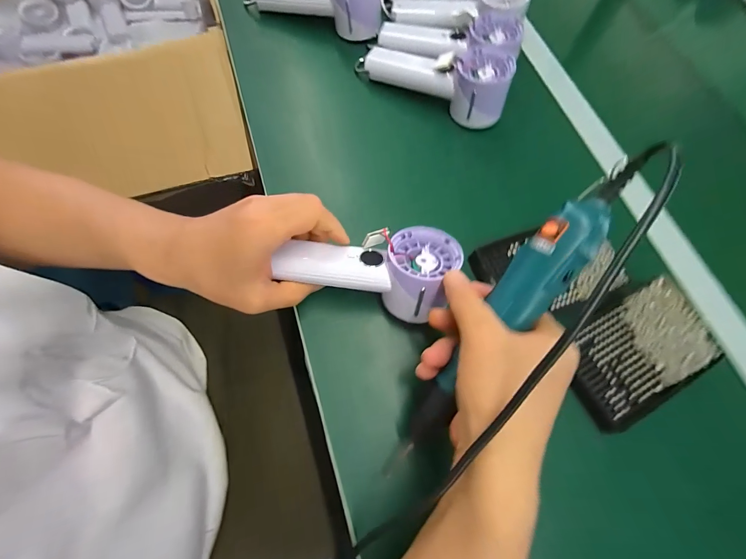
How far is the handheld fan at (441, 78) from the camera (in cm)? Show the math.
Opposite edges: (355, 69), (514, 75)
Physical size ≈ 19.3 cm
Size in the image = √((514 − 355)² + (75 − 69)²) = 159 px
Focal length ≈ 330 px
Distance from the camera = focal length × physical size ÷ size in the image = 330 × 19.3 ÷ 159 = 40.1 cm
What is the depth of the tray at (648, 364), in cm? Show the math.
Opposite edges: (575, 393), (693, 306)
Physical size ≈ 13.6 cm
Size in the image = √((693 − 575)² + (393 − 306)²) = 147 px
Distance from the camera = focal length × physical size ÷ size in the image = 330 × 13.6 ÷ 147 = 30.5 cm
